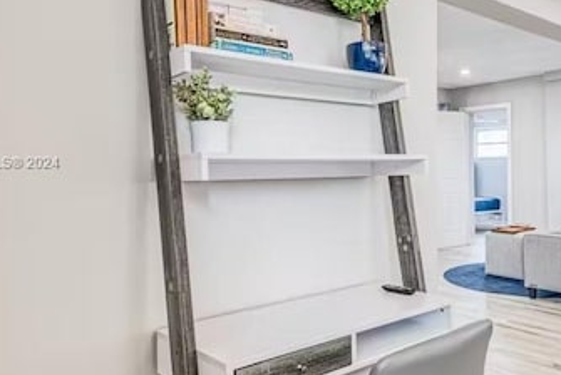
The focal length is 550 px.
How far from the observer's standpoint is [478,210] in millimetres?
9711

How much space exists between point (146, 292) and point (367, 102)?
1023 millimetres

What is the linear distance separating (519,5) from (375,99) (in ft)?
3.95

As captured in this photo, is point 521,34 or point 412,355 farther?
point 521,34

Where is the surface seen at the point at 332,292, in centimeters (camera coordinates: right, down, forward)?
(20, 38, 201)

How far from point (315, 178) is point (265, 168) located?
0.23 metres

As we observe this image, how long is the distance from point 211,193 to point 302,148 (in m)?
0.36

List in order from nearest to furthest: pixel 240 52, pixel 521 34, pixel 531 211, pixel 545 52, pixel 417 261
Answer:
pixel 240 52, pixel 417 261, pixel 521 34, pixel 545 52, pixel 531 211

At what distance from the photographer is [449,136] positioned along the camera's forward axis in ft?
26.3

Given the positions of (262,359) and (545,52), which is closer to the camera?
(262,359)

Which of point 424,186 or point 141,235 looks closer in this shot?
point 141,235

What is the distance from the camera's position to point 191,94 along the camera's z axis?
1568mm

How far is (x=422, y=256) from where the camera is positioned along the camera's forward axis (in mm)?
2166

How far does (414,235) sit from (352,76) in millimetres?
633

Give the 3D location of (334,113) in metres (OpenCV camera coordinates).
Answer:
(0.20, -0.27, 2.01)

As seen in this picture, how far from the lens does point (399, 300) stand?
6.14 feet

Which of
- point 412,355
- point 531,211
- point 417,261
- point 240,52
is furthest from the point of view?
point 531,211

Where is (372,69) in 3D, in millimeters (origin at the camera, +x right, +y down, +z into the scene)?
(318, -406, 1849)

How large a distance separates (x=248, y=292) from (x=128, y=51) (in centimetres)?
82

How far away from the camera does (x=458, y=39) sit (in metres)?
5.09

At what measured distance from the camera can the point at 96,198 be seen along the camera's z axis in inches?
62.0

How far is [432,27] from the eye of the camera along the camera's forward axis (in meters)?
2.26

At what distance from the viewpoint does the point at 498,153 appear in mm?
10372
